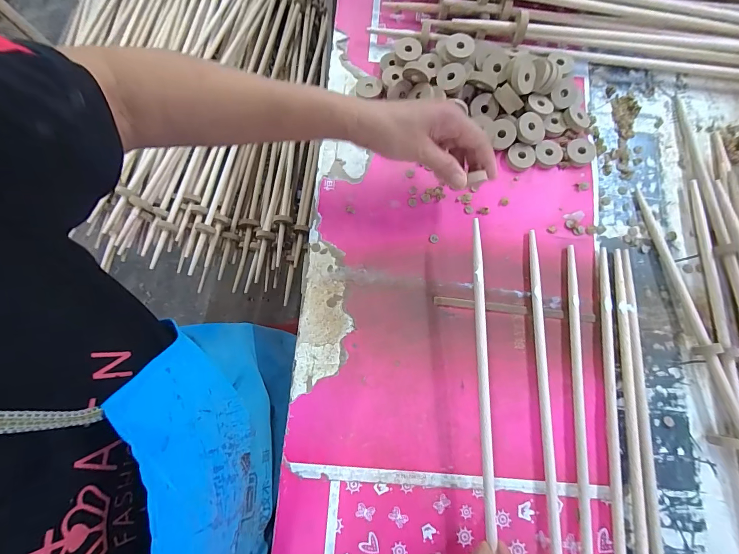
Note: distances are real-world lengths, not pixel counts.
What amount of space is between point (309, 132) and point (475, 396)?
33.0 centimetres

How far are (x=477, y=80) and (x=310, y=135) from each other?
0.751 ft

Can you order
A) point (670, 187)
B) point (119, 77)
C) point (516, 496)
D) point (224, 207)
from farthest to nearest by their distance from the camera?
point (224, 207) → point (670, 187) → point (516, 496) → point (119, 77)

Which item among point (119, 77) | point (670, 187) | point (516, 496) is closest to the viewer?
point (119, 77)

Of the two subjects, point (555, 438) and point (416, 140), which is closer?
point (416, 140)

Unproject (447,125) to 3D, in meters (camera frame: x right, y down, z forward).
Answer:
(0.074, -0.144, 0.326)

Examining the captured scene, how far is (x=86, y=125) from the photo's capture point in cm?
23.7

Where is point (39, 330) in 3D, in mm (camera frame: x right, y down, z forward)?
(-169, 27, 176)

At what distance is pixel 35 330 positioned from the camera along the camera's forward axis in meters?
0.174

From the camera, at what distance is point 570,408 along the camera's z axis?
379 millimetres

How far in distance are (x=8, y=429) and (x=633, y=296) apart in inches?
20.56

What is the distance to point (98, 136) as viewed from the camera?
0.252 meters

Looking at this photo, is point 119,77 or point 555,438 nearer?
point 119,77

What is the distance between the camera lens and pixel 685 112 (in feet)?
1.489

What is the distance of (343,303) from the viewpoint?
1.313 ft

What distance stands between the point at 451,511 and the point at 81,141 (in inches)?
18.03

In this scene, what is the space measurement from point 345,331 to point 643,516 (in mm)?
366

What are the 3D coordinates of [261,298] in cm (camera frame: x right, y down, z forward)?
(-33.1, 6.6, 104.5)

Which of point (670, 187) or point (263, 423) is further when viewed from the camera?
point (670, 187)

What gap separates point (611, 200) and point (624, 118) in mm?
117

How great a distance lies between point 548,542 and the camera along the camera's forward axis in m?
0.350

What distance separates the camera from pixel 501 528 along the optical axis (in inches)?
13.94

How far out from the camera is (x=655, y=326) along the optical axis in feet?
1.308
